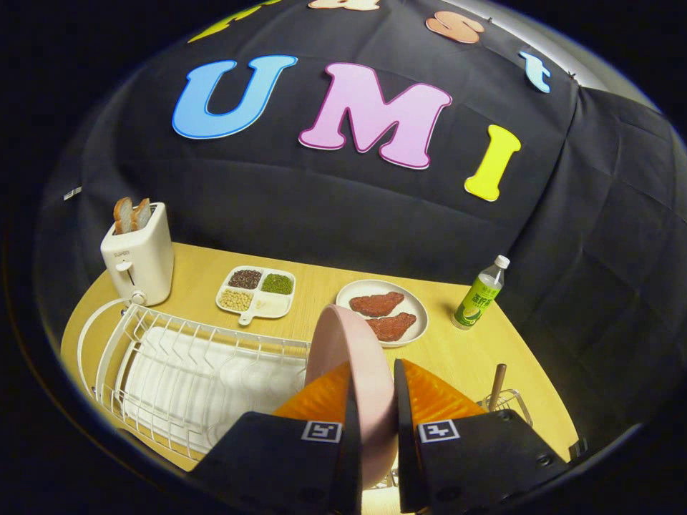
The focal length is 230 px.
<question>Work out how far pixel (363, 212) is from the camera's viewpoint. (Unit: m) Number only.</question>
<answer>0.596</answer>
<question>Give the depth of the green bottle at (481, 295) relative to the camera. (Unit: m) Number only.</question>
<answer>0.407</answer>
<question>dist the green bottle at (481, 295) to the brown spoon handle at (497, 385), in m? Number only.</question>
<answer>0.246</answer>
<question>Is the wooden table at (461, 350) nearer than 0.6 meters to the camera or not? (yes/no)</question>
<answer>yes</answer>
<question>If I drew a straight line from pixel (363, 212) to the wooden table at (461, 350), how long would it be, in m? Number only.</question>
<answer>0.444</answer>
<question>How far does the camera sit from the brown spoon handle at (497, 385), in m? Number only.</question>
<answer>0.199</answer>
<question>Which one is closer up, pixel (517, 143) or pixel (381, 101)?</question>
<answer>pixel (381, 101)</answer>
